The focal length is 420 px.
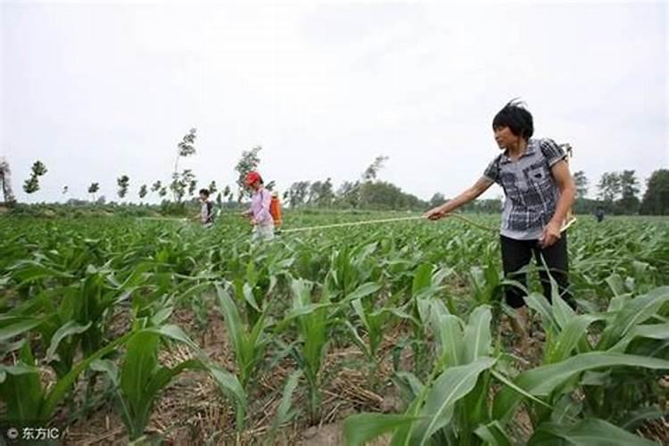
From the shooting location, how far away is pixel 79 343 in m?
2.11

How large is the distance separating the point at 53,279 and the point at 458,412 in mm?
3758

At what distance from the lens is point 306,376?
1747 millimetres

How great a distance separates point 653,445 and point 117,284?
2.07 m

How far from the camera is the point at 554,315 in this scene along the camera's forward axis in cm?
149

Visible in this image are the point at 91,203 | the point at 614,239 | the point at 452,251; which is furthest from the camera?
the point at 91,203

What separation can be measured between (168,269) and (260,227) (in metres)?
3.09

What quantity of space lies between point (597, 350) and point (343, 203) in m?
55.1

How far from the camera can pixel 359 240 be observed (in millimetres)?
5949

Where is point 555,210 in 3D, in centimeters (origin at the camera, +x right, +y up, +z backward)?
(134, 7, -257)

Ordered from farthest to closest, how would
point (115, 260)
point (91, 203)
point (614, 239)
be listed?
point (91, 203) → point (614, 239) → point (115, 260)

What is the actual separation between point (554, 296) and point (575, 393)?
1.89ft

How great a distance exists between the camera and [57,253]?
3.35 m

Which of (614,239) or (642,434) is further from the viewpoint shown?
(614,239)

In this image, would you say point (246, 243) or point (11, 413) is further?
point (246, 243)

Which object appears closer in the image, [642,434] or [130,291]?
[642,434]

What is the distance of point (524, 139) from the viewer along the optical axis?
2605 millimetres

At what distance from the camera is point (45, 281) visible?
3.15 metres

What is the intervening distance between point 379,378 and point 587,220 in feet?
96.7

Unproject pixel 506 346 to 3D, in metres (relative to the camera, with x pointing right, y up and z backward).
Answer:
(1.02, -0.73, -2.51)

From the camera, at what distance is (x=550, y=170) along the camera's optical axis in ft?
8.32

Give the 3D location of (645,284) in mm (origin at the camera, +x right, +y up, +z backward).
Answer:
(1971, -387, -2686)

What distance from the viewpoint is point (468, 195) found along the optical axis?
304cm
